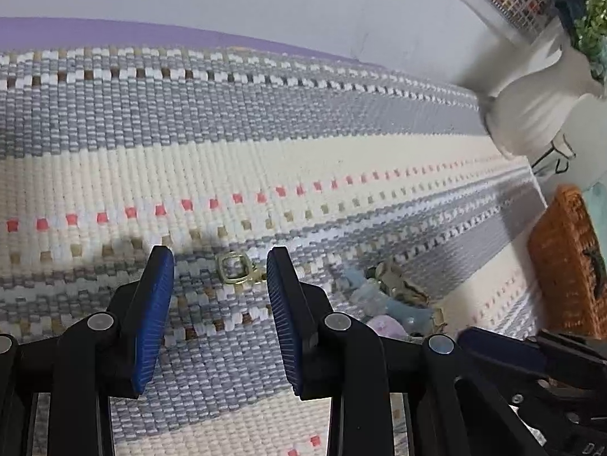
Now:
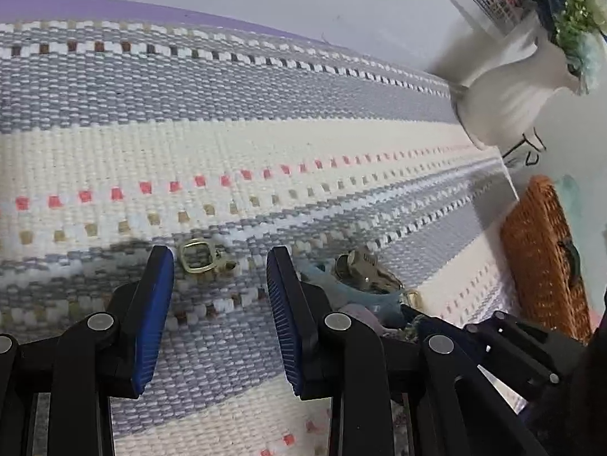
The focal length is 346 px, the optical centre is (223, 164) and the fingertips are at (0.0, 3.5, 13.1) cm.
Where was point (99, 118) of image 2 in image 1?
[143, 140]
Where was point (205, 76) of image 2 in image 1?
[241, 99]
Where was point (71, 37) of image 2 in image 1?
[114, 64]
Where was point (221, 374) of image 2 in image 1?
[254, 377]
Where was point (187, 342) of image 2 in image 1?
[223, 347]
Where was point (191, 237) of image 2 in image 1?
[229, 250]
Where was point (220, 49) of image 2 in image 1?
[254, 72]
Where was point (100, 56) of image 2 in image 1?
[142, 82]
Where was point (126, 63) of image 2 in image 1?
[166, 88]
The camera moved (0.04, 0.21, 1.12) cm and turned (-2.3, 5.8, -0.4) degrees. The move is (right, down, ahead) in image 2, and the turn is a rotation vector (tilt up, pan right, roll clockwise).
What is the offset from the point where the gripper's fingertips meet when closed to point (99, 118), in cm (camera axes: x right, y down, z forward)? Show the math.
Match in image 1: (143, 140)
Lens distortion: small
Without the rotation = (143, 140) rotated by (2.3, -5.8, 0.4) degrees = (105, 124)
Disparity in x = 105 - 99 = 6 px, too small to triangulate
Depth ≈ 14.1 cm
Right of the camera ≈ -5.3 cm
Down from the camera ≈ -2.0 cm
From the fingertips = (right, down, depth) - fingertips = (-5.3, -2.0, 14.1) - (0.0, 3.5, 13.1) = (-5.3, -5.5, 1.0) cm
Between the fingers? no
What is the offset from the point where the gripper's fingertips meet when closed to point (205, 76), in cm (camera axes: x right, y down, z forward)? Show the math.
Match in image 1: (241, 99)
Lens distortion: small
Without the rotation = (241, 99) rotated by (2.3, -5.8, 0.4) degrees = (206, 85)
Disparity in y = 85 - 76 = 9 px, too small to triangulate
Depth ≈ 17.6 cm
Right of the camera = (x - centre x) · depth / focal length = (205 - 223) · 17.6 / 346 = -0.9 cm
Down from the camera = (y - centre y) · depth / focal length = (76 - 164) · 17.6 / 346 = -4.5 cm
From the fingertips = (right, down, depth) - fingertips = (-0.9, -4.5, 17.6) - (0.0, 3.5, 13.1) = (-0.9, -8.0, 4.5) cm
Between the fingers? no
